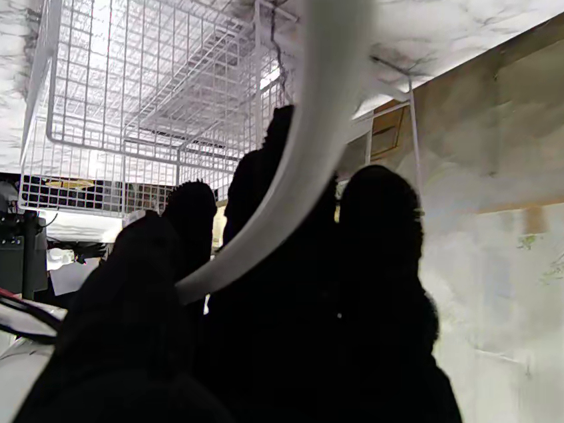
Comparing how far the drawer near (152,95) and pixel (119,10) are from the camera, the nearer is pixel (119,10).
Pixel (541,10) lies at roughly three hundred ninety-three millimetres from the camera.
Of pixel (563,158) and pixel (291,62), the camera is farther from pixel (563,158).
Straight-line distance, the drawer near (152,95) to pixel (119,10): one hundred sixty-nine millimetres.
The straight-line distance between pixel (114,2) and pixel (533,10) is three hundred ninety-nine millimetres.
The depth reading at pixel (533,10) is three hundred ninety-one millimetres.
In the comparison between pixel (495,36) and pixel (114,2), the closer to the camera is pixel (114,2).
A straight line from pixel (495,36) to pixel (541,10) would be forty-three millimetres long.
